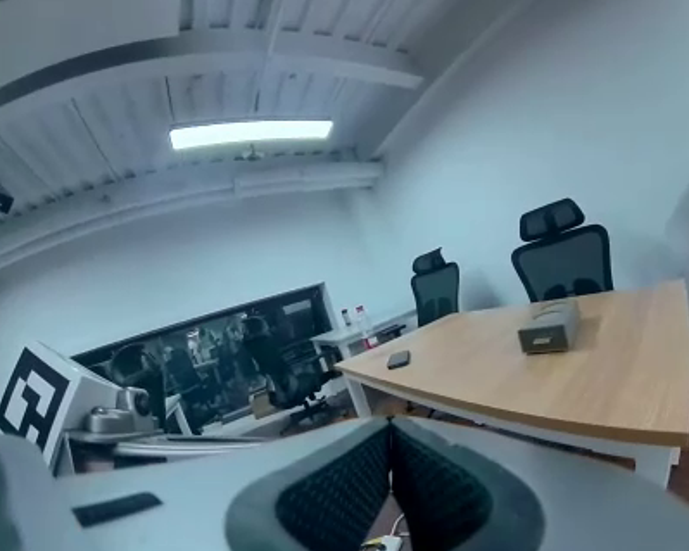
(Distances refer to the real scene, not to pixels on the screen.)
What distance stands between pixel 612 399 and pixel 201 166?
349.4 cm

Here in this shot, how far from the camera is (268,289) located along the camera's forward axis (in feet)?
9.940

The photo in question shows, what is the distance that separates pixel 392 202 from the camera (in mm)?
2944

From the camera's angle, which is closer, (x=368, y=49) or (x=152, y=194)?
(x=368, y=49)

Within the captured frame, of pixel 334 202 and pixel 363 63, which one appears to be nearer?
pixel 363 63

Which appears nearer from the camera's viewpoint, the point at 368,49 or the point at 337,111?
the point at 368,49

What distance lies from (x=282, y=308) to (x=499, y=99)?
298.2 centimetres

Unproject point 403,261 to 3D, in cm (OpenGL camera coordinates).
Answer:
(68.1, 16.7, -299.7)

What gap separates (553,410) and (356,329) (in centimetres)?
228.4

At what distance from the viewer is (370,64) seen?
5.769 feet

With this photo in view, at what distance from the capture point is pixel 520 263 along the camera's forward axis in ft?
4.061

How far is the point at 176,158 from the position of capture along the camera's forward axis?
2.501m

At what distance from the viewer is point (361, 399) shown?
114.4 cm

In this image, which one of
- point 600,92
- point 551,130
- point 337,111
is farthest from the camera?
point 337,111

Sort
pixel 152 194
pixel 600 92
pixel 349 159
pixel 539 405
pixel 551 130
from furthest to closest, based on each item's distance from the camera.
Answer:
pixel 349 159, pixel 152 194, pixel 551 130, pixel 600 92, pixel 539 405

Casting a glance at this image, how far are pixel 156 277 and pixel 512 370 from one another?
3.302 meters

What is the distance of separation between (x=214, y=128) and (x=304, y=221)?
1.718 meters

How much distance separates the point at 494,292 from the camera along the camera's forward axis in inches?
77.52

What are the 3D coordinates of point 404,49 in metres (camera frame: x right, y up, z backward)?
(0.459, 2.038, -1.905)

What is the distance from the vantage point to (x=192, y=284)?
9.133ft

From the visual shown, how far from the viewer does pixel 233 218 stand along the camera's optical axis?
9.818ft

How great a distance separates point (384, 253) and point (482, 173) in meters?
1.641

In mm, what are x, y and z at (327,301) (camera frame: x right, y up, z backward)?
(-216, -317, -3224)
